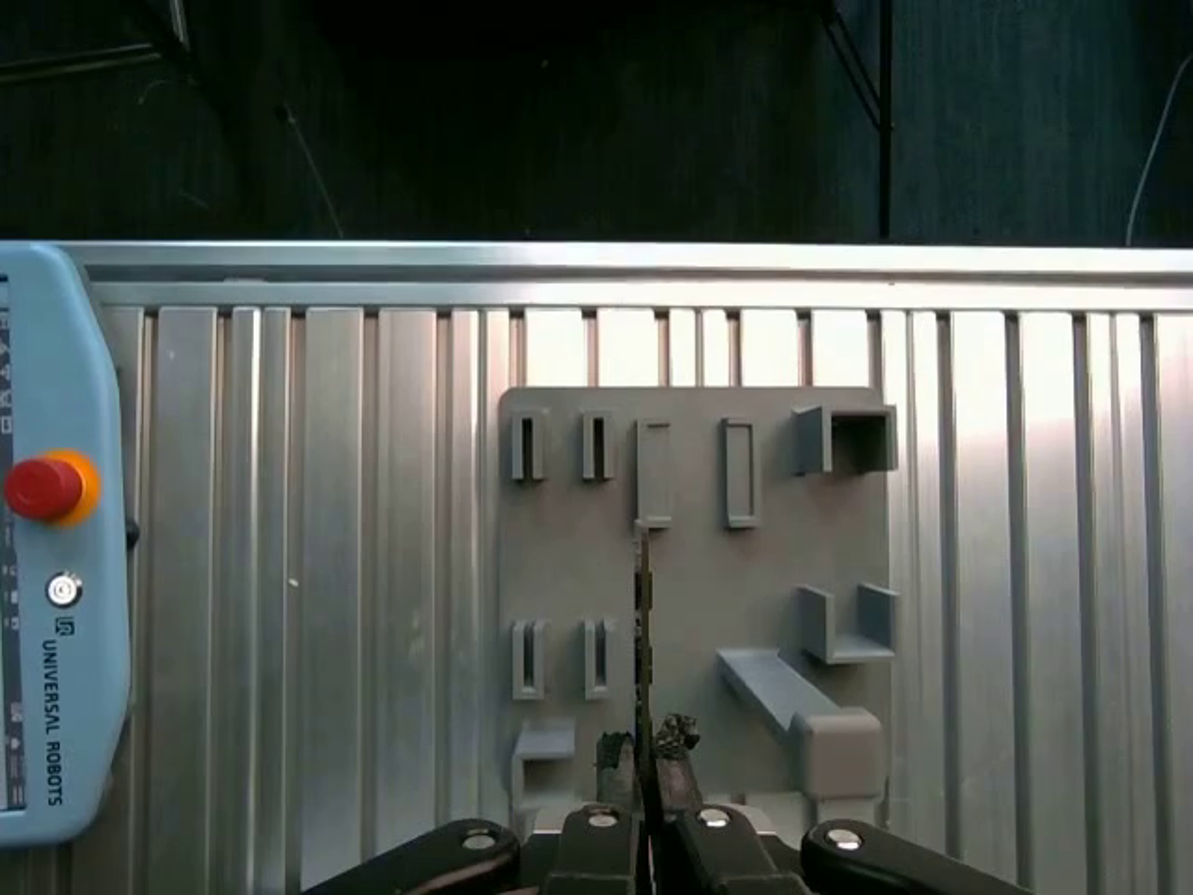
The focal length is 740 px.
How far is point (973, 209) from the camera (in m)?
1.292
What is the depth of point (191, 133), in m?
1.241
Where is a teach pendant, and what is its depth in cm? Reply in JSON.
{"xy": [56, 562], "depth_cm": 35.5}
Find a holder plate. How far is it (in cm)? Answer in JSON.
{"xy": [692, 562], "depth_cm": 39.5}
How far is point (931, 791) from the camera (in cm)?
40.1
